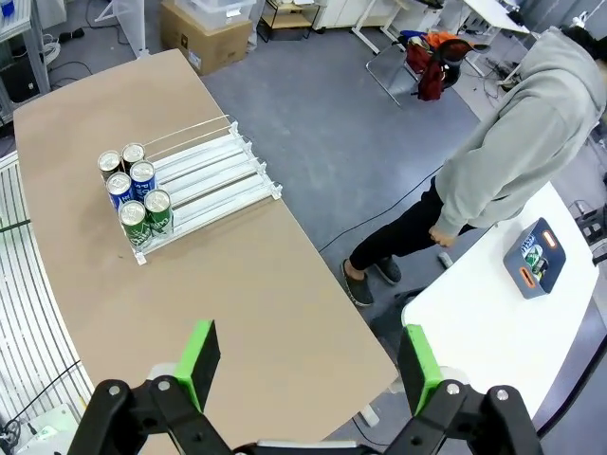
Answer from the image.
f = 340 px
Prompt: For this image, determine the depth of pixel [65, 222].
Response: Approximately 0.67 m.

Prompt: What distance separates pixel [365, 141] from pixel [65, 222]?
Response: It's about 1.98 m.

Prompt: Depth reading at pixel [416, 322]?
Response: Roughly 0.82 m from the viewpoint.

